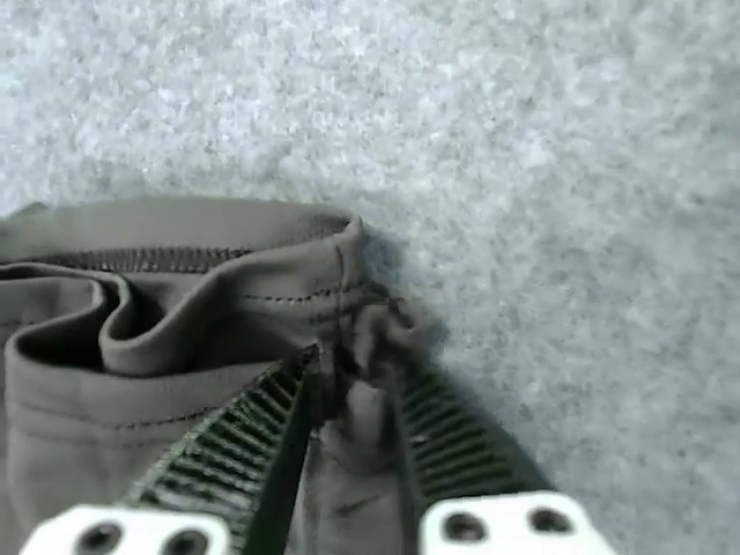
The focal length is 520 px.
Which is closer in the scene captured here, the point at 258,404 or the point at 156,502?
the point at 156,502

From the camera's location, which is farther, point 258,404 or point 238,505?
point 258,404

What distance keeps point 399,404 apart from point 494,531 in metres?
0.038

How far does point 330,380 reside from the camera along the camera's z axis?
12.3cm

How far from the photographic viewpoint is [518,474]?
88mm

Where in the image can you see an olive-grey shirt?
[150, 335]

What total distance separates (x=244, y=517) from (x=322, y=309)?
0.192 ft

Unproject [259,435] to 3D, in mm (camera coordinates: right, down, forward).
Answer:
(-18, 31, 99)

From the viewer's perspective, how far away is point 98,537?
74 millimetres

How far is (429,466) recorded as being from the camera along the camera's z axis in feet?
0.296

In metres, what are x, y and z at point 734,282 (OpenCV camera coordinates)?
(0.079, 0.002, 0.110)

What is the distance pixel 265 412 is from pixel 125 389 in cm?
5.0

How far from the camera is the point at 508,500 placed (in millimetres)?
78

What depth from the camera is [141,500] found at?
3.27 inches

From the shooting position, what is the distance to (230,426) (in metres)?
0.100

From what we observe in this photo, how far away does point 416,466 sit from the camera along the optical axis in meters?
0.090
